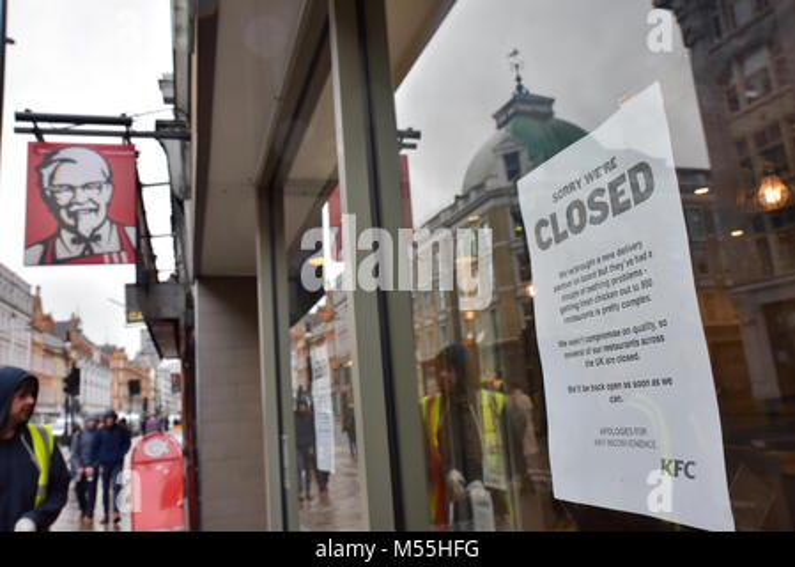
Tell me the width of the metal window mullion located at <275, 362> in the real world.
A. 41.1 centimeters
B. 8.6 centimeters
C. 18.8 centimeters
B

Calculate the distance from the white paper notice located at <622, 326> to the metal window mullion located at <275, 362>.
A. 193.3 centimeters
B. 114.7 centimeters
A

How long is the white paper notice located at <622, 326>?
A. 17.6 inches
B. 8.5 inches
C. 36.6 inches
A

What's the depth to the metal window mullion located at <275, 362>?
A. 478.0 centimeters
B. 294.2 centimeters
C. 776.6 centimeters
B

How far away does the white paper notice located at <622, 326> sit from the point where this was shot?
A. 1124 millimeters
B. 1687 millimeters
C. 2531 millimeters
A

